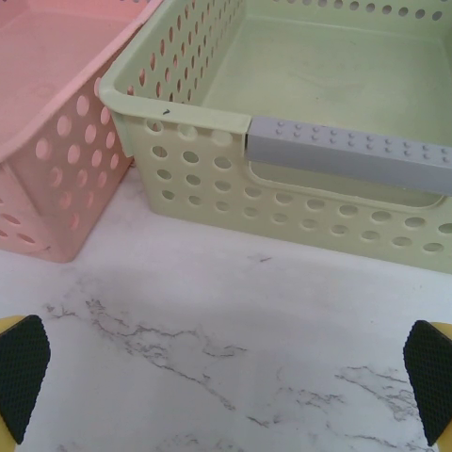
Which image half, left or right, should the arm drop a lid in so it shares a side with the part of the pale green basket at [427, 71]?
right
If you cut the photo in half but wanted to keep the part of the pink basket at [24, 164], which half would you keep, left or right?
left
